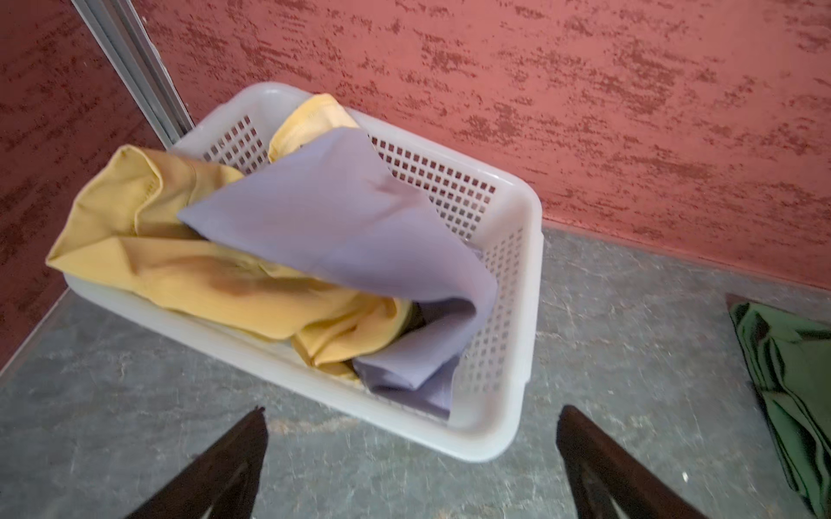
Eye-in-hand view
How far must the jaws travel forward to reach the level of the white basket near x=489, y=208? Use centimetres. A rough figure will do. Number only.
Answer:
27
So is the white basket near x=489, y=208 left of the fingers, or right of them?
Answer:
right
